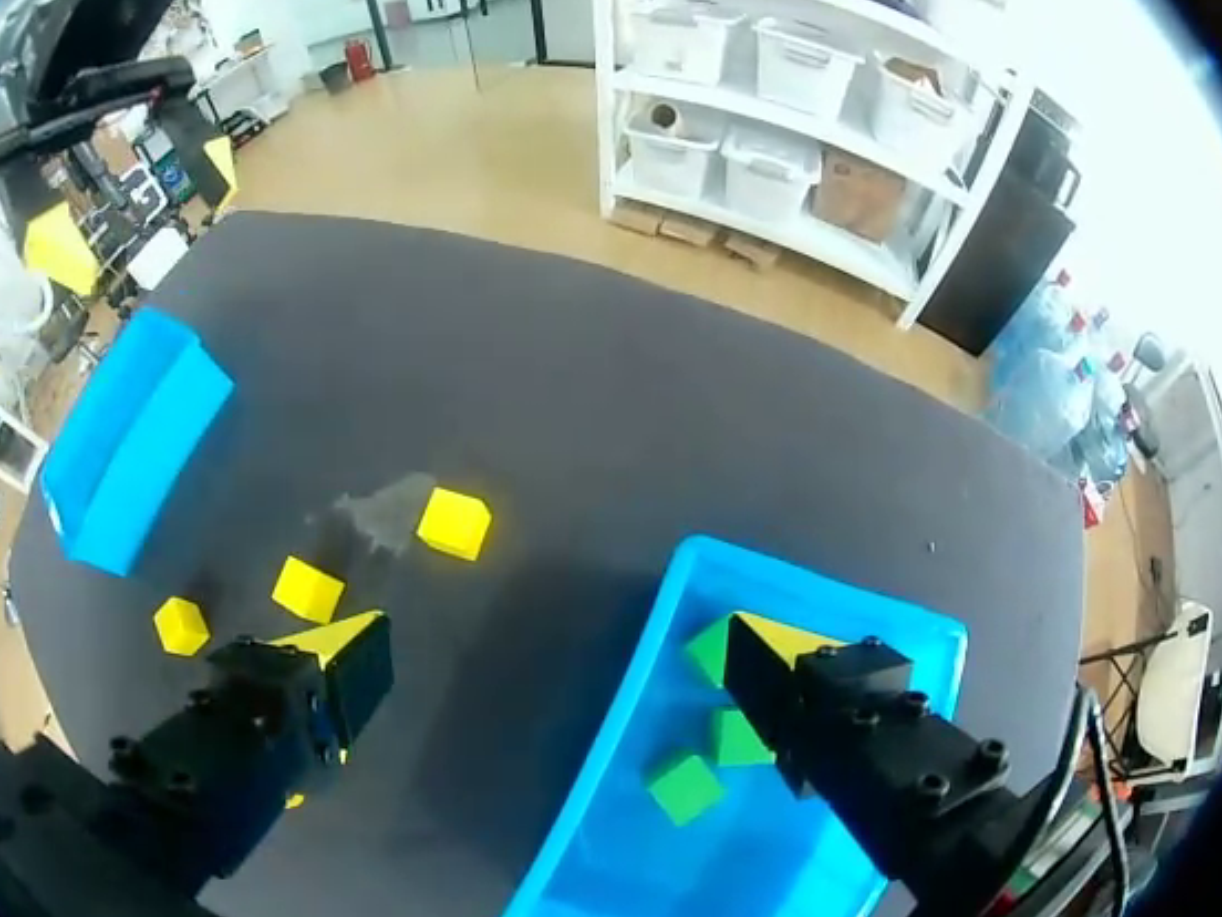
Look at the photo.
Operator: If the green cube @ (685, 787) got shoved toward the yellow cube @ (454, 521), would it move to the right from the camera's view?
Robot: No.
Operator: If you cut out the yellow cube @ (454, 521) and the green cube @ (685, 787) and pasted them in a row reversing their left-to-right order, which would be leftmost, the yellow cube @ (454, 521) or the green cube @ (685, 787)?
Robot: The green cube.
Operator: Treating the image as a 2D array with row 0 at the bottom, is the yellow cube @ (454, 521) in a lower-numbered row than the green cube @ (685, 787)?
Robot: No.
